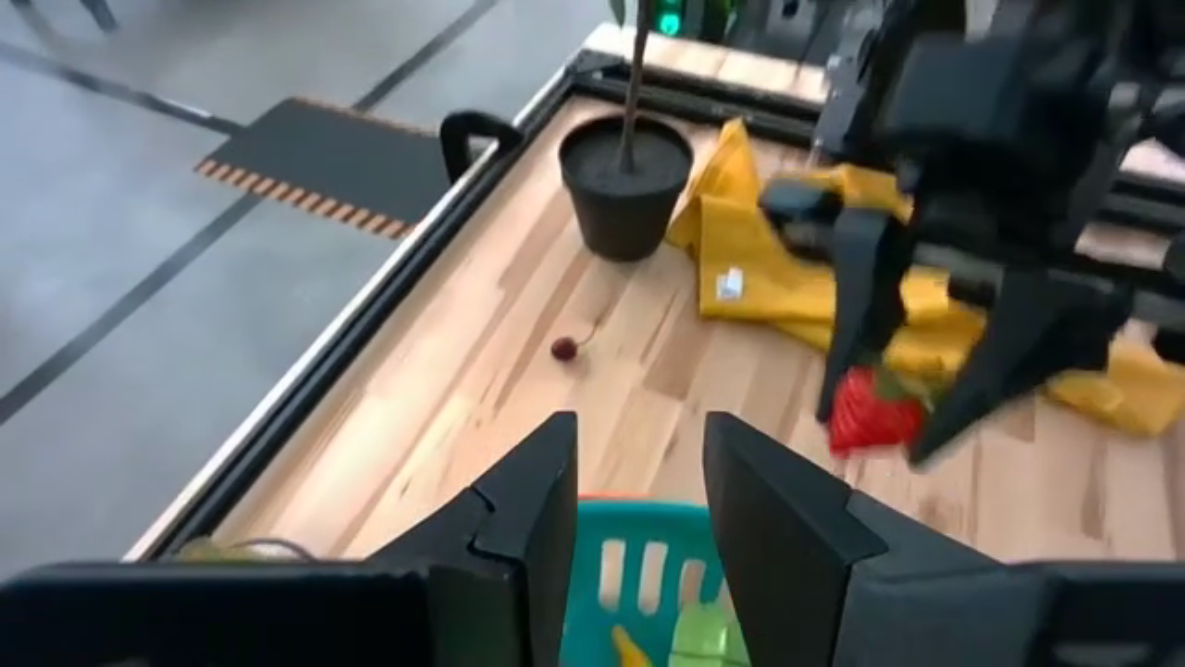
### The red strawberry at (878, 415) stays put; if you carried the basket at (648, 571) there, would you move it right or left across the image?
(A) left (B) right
(B)

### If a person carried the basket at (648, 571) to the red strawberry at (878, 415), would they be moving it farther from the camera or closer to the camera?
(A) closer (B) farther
(A)

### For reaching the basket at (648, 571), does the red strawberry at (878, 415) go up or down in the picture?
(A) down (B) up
(A)

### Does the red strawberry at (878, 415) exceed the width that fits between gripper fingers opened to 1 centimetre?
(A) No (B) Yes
(B)

